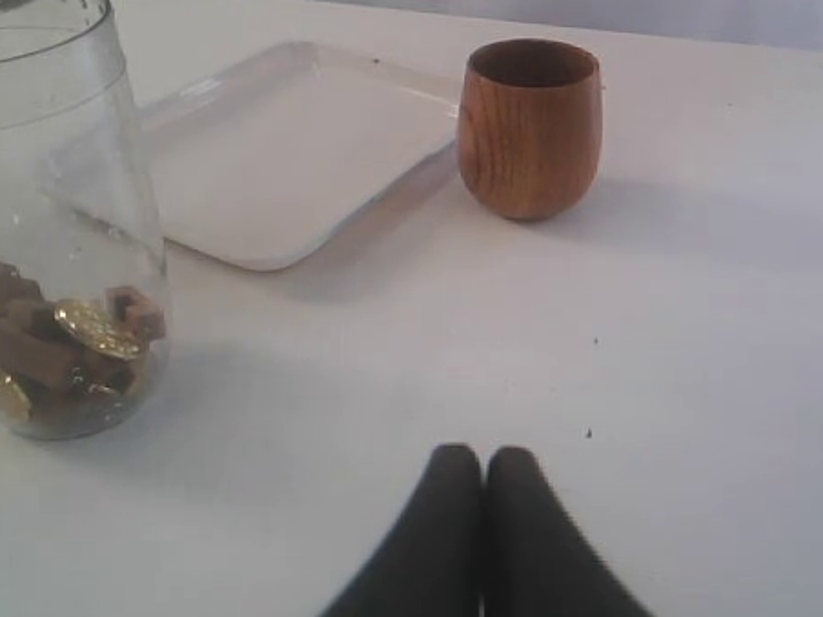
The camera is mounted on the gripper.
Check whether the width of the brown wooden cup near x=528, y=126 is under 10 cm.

yes

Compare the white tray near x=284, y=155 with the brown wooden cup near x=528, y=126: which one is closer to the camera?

brown wooden cup

